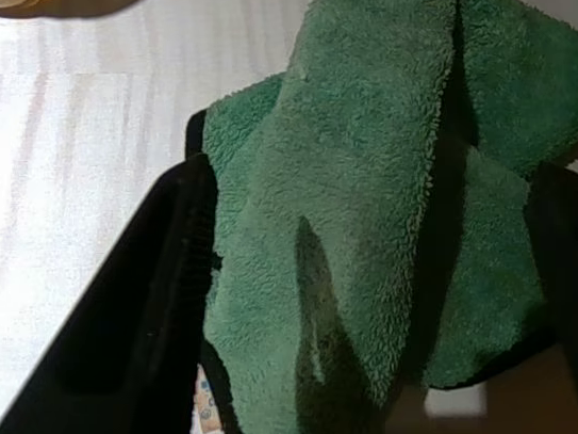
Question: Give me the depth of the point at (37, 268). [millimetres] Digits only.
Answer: 278

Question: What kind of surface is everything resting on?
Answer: A pale, wood-grained surface

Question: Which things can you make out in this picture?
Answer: A fuzzy green cloth with dark edging, dark gripper fingers, a pale surface, and part of a yellowish-brown object at the top left.

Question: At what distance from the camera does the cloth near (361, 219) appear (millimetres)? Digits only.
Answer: 182

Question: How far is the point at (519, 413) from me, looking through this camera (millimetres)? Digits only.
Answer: 255

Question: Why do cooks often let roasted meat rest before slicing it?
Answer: So it keeps more of its juices

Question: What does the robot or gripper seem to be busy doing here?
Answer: Handling or folding a cloth

